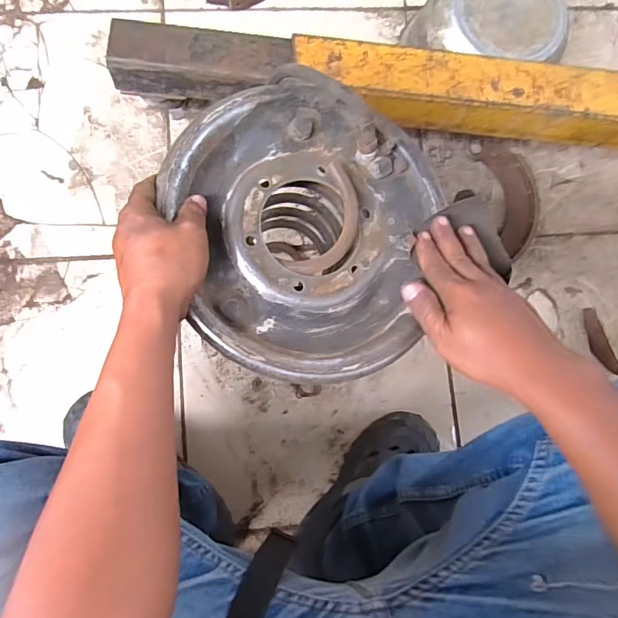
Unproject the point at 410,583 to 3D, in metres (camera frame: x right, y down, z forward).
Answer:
(0.076, 0.214, 0.384)

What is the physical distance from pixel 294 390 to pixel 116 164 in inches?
17.19

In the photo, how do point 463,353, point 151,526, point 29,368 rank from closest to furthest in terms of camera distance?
point 151,526 < point 463,353 < point 29,368

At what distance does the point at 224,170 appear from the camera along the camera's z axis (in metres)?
0.435

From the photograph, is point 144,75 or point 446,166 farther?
point 446,166

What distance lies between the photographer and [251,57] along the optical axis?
1.900 feet

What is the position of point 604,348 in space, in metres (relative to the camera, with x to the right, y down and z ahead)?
(0.449, 0.060, 0.793)

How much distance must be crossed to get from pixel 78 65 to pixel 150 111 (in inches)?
5.32

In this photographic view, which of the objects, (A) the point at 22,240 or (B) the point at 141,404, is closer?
(B) the point at 141,404

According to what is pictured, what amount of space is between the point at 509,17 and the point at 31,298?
2.575ft

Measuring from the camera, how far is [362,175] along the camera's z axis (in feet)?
1.491

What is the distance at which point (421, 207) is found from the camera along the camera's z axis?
46.7 centimetres

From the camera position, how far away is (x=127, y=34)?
0.541 metres

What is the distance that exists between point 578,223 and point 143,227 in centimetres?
74.0

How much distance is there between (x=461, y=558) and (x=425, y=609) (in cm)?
4.7

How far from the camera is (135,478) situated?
0.261 meters

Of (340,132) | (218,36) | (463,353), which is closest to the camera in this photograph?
(463,353)

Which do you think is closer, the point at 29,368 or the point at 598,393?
the point at 598,393

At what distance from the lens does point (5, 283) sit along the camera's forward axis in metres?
0.642

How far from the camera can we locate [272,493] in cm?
67.4

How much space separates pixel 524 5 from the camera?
69.7 centimetres

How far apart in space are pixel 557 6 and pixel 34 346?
2.880 ft

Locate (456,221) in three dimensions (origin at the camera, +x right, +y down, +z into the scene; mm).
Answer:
(136, -83, 468)
